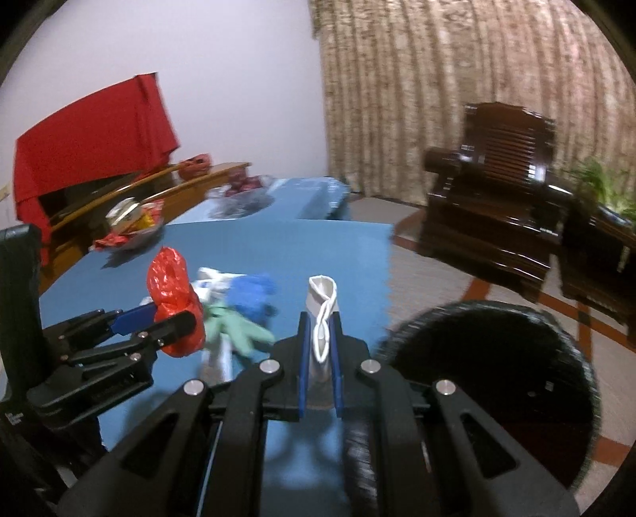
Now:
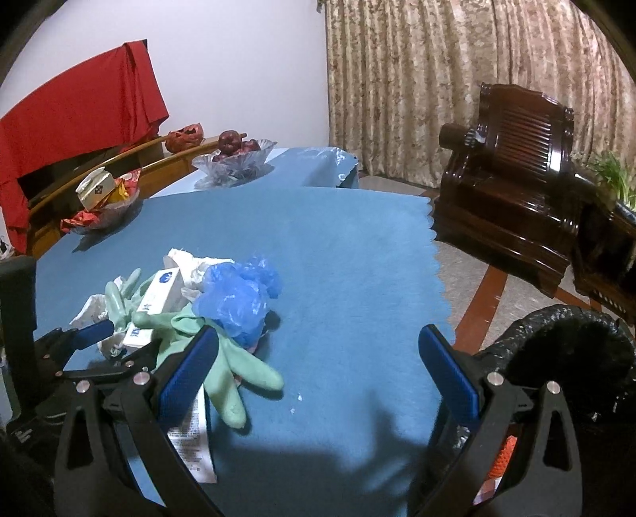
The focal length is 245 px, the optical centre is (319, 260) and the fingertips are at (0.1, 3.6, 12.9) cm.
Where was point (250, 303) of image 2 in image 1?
[256, 297]
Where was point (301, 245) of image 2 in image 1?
[292, 264]
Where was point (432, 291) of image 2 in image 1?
[381, 295]
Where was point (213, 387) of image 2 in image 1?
[237, 340]
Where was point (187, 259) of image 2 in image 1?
[214, 274]
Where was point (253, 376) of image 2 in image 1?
[260, 337]
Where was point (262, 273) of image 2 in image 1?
[265, 280]
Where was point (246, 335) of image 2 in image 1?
[255, 316]
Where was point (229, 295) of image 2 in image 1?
[243, 293]
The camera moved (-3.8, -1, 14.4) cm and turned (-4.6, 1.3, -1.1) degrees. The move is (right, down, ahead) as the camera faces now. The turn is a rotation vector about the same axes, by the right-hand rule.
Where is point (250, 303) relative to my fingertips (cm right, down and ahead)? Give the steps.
In image 1: (256, 297)
Lens distortion: small
Without the rotation = (256, 297) rotated by (4.6, -1.3, 1.1) degrees = (250, 276)
Parallax in y = 276 − 303 = -27 px
Pixels from centre = 276 − 260 = 16 px
Depth = (focal length × move down − pixels from centre × move ahead) ÷ parallax = (245 × (-1) − 16 × 14.4) ÷ (-27) = (-245 − 230.4) ÷ (-27) = -475.4 ÷ (-27) = 17.6 cm
Right of the camera ≈ -5.2 cm
Down from the camera ≈ 3.2 cm
Offset = (right, down, depth) − fingertips = (-5.2, 3.2, 17.6) − (0.1, 3.6, 12.9) = (-5.3, -0.4, 4.7) cm
Between the fingers? no
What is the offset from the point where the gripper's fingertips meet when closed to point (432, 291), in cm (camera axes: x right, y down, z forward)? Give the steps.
In image 1: (381, 295)
Lens distortion: too large to triangulate
Depth by eye ≈ 26.2 cm
Right of the camera ≈ 13.2 cm
Down from the camera ≈ 3.6 cm
Offset = (right, down, depth) − fingertips = (13.2, 3.6, 26.2) − (0.1, 3.6, 12.9) = (13.1, 0.0, 13.3) cm
Between the fingers? no
